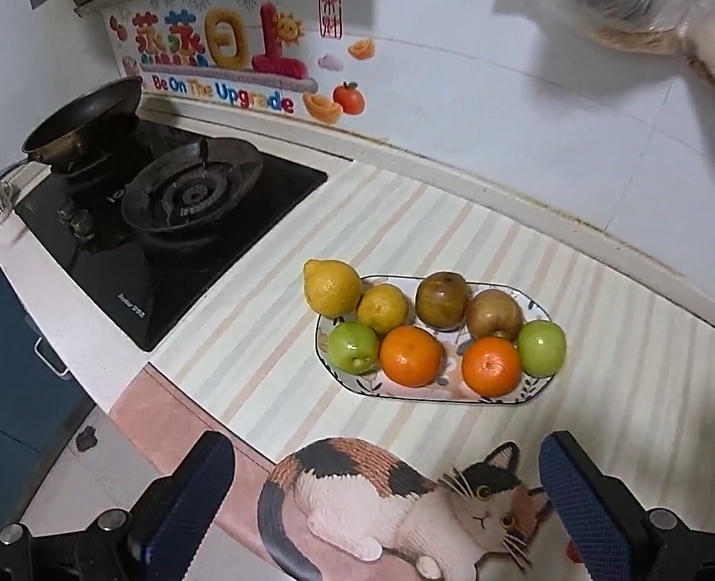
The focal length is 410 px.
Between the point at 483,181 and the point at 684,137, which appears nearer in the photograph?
the point at 684,137

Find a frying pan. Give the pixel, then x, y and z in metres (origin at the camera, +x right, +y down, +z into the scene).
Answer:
(84,125), at (-0.538, -0.332, 0.619)

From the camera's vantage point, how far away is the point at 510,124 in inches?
19.50

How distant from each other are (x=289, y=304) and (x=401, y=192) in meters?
0.267

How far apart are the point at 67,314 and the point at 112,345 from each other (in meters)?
0.131

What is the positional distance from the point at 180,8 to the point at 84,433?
1.375 meters

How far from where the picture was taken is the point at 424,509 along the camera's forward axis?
35.4cm

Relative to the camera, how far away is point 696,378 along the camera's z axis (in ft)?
1.342

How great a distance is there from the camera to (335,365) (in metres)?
0.413

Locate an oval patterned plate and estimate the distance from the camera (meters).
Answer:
(533,386), 0.404 meters

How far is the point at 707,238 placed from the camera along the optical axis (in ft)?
1.317

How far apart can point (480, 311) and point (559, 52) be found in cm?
32.9

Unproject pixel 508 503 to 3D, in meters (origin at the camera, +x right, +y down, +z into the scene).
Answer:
(0.151, 0.214, 0.349)

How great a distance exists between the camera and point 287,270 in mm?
549

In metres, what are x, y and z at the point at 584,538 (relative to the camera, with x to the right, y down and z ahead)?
(0.054, 0.059, 0.072)

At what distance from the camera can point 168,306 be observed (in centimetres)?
51.7

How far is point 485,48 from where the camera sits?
1.425 feet

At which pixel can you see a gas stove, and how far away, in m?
[170, 227], 0.537 m

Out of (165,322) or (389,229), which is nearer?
(165,322)

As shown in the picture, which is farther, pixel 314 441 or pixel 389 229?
pixel 389 229
